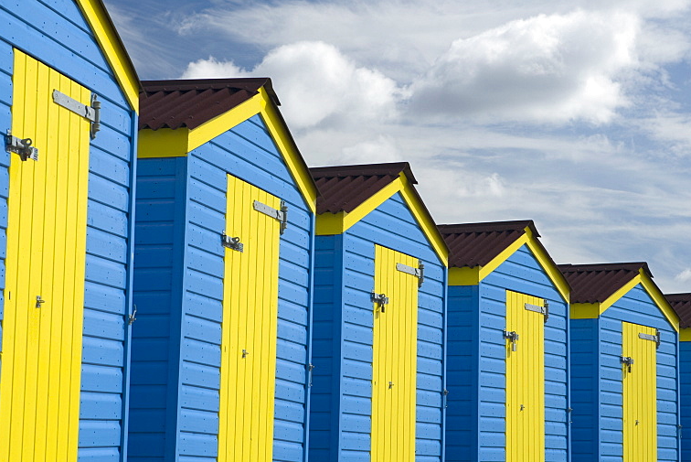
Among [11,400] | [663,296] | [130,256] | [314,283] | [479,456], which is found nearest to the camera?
[11,400]

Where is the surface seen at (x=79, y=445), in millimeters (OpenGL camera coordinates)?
(-1916, -1549, -8069)

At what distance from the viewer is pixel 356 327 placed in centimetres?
1245

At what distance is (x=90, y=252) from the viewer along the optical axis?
8.20 meters

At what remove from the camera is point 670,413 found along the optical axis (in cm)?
1964

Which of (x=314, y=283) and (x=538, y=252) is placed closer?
(x=314, y=283)

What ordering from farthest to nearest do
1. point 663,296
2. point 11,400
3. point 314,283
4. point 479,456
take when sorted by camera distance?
point 663,296
point 479,456
point 314,283
point 11,400

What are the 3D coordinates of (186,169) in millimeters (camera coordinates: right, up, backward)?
(-1335, 513, -9290)

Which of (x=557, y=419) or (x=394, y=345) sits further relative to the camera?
(x=557, y=419)

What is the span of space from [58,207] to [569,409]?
11.2 meters

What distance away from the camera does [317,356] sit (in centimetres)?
1225

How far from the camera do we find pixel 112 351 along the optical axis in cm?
853

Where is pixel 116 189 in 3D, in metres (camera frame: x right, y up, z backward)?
(-1.78, 0.32, -8.63)

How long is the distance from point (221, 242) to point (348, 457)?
141 inches

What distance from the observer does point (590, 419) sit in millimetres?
17596

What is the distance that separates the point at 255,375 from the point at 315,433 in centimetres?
198

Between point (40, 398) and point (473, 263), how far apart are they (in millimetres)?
8602

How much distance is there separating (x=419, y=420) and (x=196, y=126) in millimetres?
5832

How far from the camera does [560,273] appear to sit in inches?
671

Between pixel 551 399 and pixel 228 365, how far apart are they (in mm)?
7995

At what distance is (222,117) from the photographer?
9914 millimetres

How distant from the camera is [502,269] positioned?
1560 centimetres

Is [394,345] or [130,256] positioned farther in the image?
[394,345]
